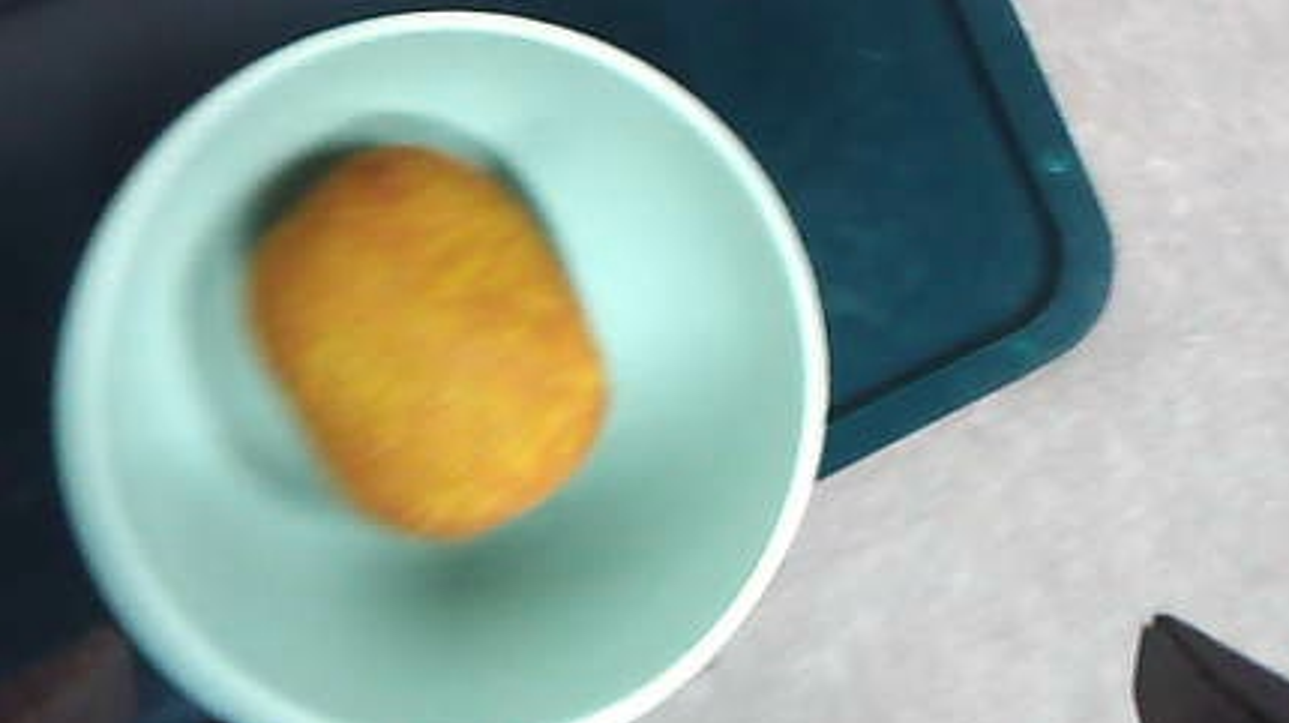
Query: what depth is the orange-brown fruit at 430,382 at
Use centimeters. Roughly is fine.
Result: 23 cm
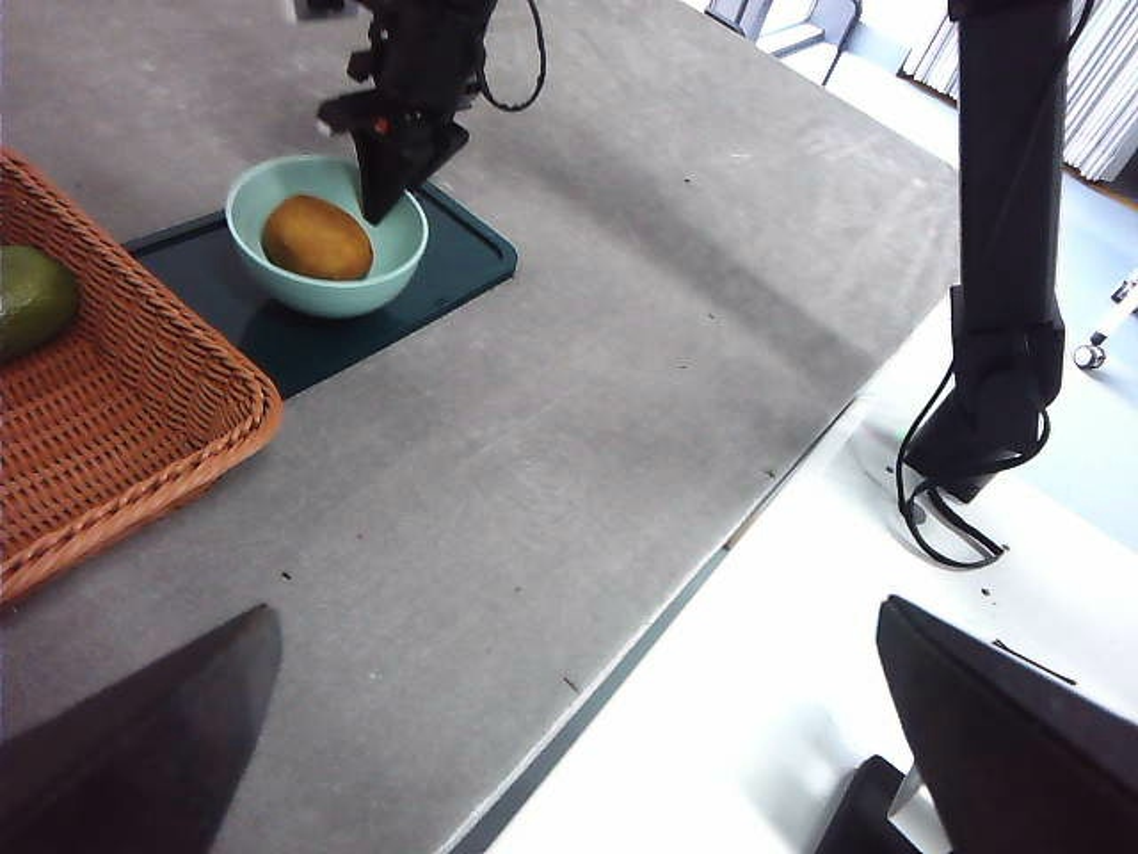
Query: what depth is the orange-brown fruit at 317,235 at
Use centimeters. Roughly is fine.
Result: 52 cm
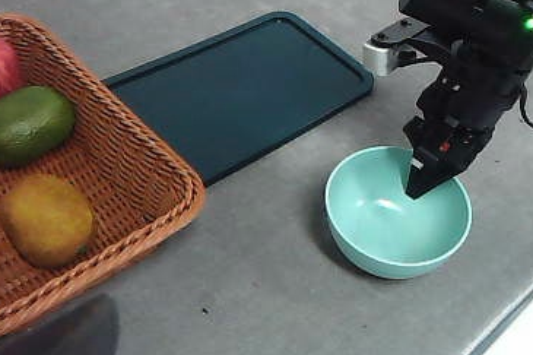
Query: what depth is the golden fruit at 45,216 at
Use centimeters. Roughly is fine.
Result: 47 cm
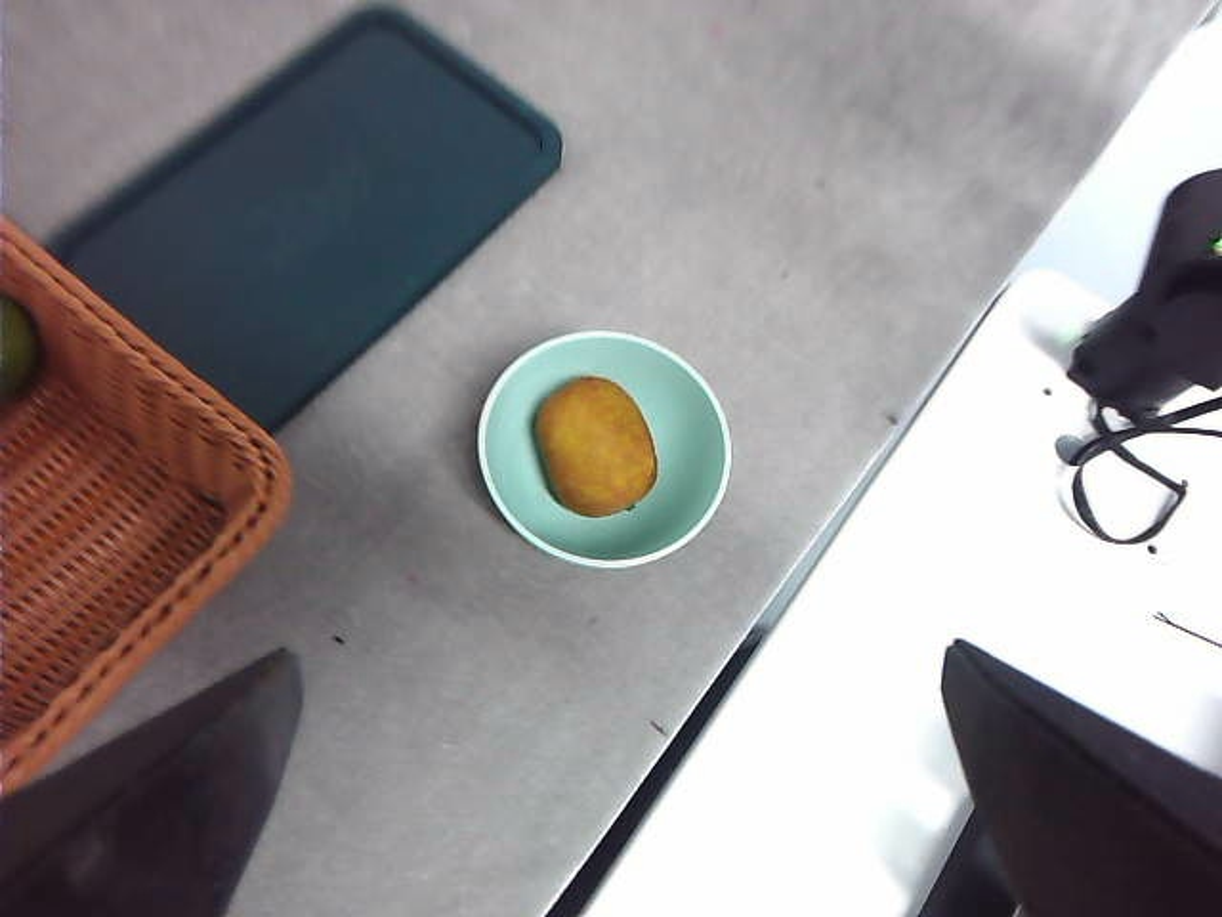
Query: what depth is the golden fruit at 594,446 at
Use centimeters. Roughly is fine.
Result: 43 cm
